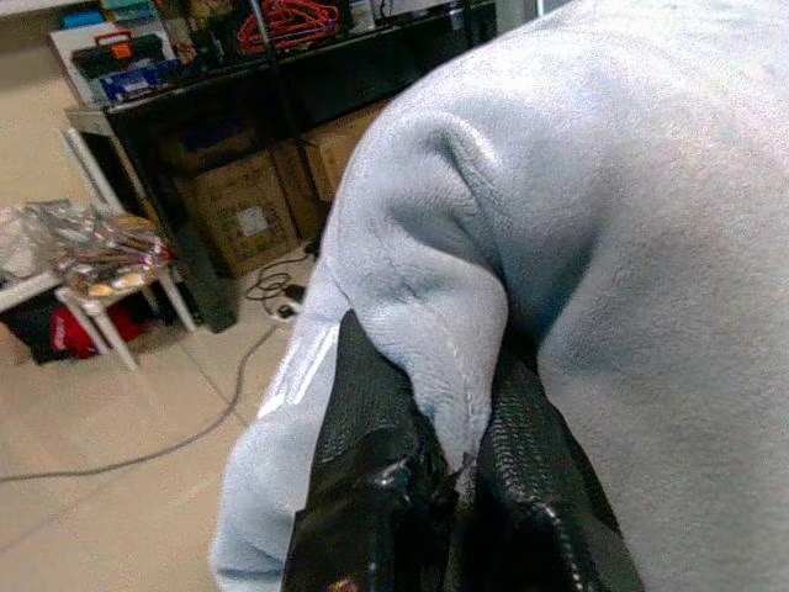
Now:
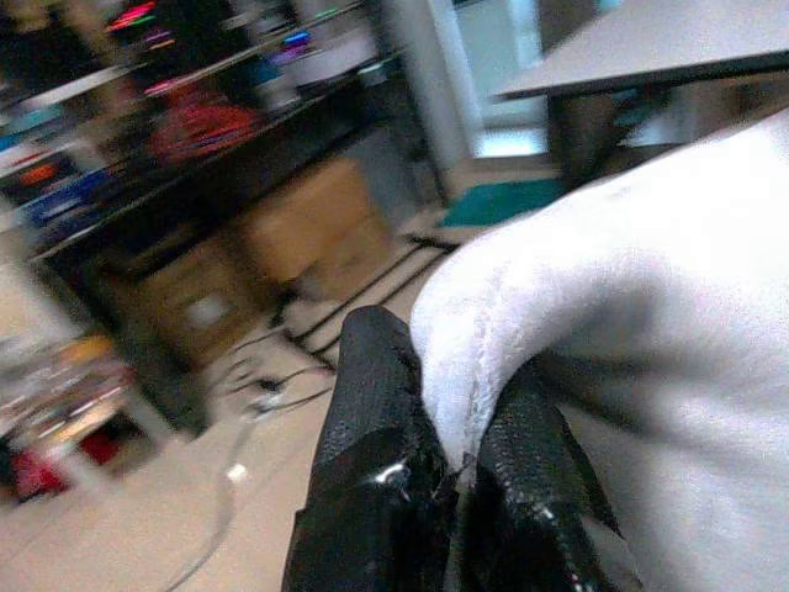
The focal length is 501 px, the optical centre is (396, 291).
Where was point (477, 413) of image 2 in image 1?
moved
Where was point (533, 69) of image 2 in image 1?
out of view
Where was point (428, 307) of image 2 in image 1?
moved
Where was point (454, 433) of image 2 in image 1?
moved
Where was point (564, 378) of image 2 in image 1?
on the gripper
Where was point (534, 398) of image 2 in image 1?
on the gripper
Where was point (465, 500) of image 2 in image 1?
on the gripper
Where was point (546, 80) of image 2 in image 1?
out of view
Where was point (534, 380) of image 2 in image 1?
on the gripper
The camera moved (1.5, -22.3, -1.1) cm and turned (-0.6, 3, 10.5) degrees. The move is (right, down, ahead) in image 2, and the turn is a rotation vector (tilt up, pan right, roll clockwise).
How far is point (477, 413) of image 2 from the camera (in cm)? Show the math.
Match in image 1: it moved, so can't triangulate
Depth by eye ≈ 6.2 cm
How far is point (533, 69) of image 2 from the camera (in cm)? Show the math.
Match in image 1: out of view, so can't triangulate
Depth by eye ≈ 88.5 cm
